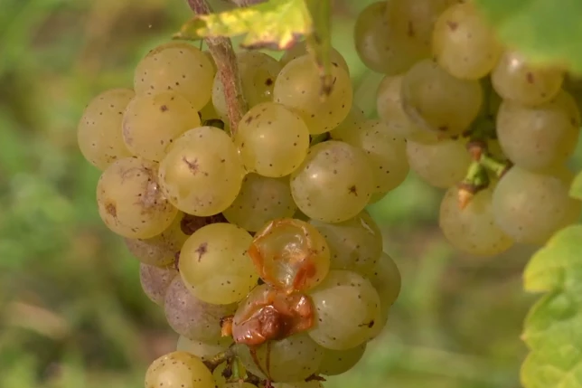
In camera coordinates, the grape at pixel <201, 172> has a depth of 0.180 m.
Pixel <350, 241> sits 0.195 m from the camera.
Taking depth into account, pixel <558, 255> and the grape at pixel <201, 172> are 0.057 m apart.
